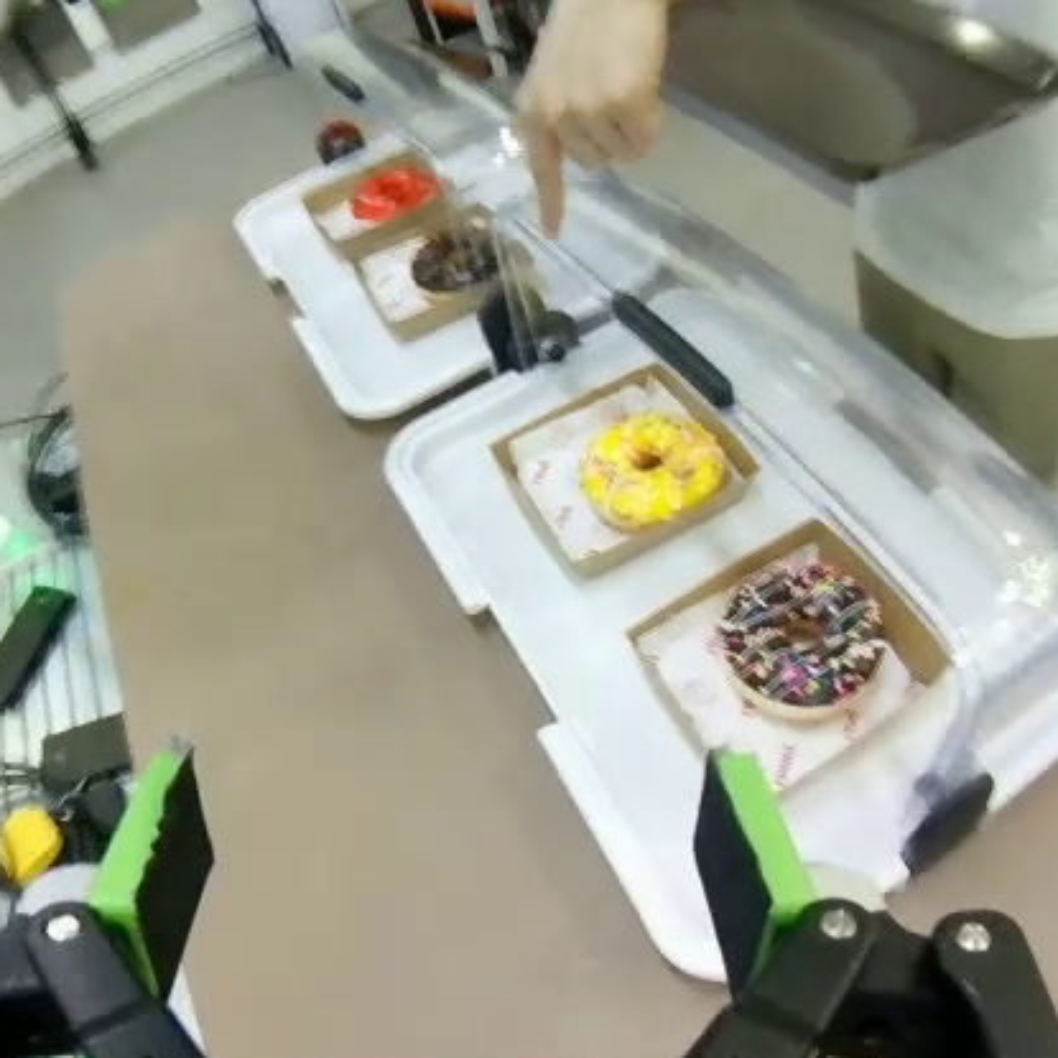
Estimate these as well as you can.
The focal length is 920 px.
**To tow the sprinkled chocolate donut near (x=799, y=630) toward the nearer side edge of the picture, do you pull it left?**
No.

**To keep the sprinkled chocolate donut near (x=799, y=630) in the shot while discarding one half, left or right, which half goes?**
Left.

